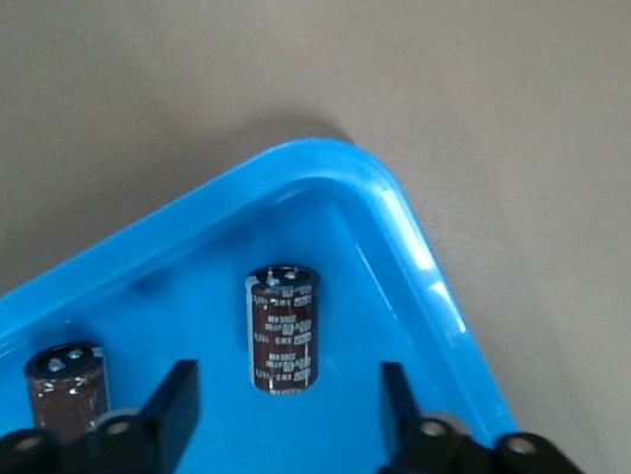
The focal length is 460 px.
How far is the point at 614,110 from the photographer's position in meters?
0.193

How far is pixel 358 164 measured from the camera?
0.510 feet

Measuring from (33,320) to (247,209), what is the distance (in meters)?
0.088

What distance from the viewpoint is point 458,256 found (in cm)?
20.8

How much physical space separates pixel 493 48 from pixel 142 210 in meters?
0.158

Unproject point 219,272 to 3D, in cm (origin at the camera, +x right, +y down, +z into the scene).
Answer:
(-4.0, 1.5, 19.5)

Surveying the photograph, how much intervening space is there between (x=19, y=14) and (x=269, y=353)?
0.155 m

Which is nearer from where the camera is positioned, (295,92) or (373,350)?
(295,92)

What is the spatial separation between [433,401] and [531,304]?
6.6cm

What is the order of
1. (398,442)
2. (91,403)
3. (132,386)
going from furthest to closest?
(132,386), (91,403), (398,442)

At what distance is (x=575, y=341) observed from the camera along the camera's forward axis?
0.742 feet

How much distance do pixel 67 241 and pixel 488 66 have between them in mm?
188

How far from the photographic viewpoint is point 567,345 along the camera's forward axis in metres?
0.226

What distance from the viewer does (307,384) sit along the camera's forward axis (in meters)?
0.183

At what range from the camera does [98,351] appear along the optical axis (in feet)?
0.644

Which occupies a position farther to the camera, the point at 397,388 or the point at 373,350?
the point at 373,350

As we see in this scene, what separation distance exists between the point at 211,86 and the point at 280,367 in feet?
0.367

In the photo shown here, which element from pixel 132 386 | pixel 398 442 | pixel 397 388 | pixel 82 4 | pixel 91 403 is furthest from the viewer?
pixel 132 386

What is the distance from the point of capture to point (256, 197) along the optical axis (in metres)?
0.158

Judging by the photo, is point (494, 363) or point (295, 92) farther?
point (494, 363)

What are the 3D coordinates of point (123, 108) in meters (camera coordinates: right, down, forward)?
(-0.075, -0.050, 0.179)

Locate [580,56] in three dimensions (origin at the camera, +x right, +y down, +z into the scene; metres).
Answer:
(0.109, -0.074, 0.186)

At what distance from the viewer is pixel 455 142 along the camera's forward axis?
192mm
